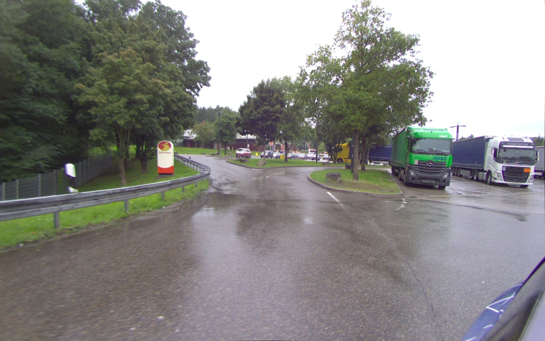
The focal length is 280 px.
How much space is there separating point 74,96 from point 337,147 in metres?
39.5

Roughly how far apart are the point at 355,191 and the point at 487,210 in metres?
4.95

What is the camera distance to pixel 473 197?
13449mm

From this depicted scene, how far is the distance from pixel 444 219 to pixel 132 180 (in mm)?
21211

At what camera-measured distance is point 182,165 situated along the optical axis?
29.8 metres

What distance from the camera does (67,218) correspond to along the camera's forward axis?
627cm

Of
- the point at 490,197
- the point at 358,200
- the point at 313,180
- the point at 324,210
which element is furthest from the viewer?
the point at 313,180

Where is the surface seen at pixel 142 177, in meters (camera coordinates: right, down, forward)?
(-10.16, 0.81, 22.71)

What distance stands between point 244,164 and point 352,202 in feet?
74.3

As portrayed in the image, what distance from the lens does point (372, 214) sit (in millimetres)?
8272

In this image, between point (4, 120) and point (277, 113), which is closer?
point (4, 120)

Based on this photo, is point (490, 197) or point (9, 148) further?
point (9, 148)

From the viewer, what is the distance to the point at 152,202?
864 centimetres

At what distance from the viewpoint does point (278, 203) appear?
9.66 meters

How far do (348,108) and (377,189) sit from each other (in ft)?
14.4

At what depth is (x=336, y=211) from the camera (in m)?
8.57

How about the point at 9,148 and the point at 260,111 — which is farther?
the point at 260,111

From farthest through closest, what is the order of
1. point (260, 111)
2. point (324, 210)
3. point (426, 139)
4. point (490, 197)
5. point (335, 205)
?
point (260, 111) → point (426, 139) → point (490, 197) → point (335, 205) → point (324, 210)

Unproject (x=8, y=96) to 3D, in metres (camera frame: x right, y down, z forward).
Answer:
(-16.22, -4.23, 17.52)

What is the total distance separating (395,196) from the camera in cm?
1293

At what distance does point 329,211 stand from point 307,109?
31.7 feet

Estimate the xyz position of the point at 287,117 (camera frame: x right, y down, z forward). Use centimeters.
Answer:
(291, -747, 4431)

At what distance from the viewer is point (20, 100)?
58.8 feet
